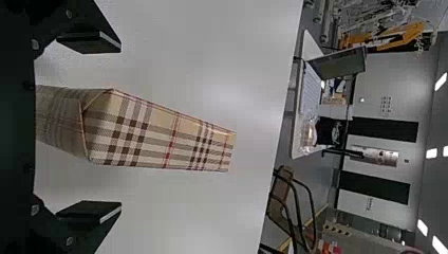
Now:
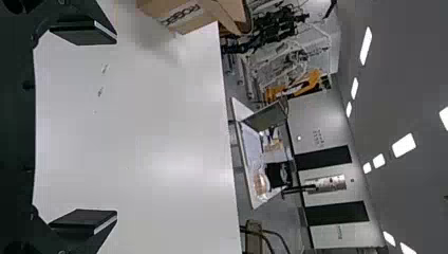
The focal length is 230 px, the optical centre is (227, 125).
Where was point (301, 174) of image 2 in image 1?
[350, 137]
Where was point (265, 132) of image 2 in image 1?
[329, 82]
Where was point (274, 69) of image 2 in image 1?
[364, 11]
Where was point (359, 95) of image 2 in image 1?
out of view
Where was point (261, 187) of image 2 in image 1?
[307, 139]
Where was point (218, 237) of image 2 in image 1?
[246, 179]
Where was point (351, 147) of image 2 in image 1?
[422, 126]
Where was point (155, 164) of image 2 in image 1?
[190, 75]
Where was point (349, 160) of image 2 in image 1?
[413, 139]
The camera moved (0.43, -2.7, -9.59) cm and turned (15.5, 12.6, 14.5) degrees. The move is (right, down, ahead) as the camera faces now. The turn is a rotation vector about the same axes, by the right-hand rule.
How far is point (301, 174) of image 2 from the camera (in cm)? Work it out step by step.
In image 1: (350, 137)
Lens distortion: small
Corrected for the turn = (350, 137) rotated by (-15.5, -12.6, -14.5) degrees = (301, 173)
Parallax in y = 173 − 174 = -1 px, too small to triangulate
Estimated depth ≈ 1033.8 cm
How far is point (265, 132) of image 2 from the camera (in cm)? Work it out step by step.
In image 1: (329, 82)
Lens distortion: small
Corrected for the turn = (329, 82) rotated by (-15.5, -12.6, -14.5) degrees = (267, 129)
Parallax in y = 129 − 132 = -3 px, too small to triangulate
Estimated depth ≈ 184.7 cm
